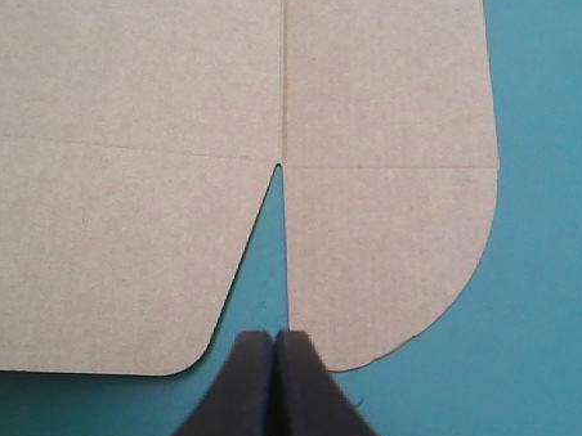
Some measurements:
### what depth is the spot at [300, 305] at
[cm] Format: JSON
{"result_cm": 26.8}

### How far does the camera sit from the spot at [207, 268]? [cm] Format: JSON
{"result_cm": 25.9}

### Is the spot at [374, 120] located more distant from the camera compared to the spot at [550, 435]? Format: JSON
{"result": true}

### What distance is the spot at [501, 188] from the camera at? [cm] Format: JSON
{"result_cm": 29.0}

### does the spot at [251, 278] sit further than 16 cm away from the lens
Format: JSON
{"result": true}

### is the spot at [448, 417] closer than 50 cm to the camera
Format: JSON
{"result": true}

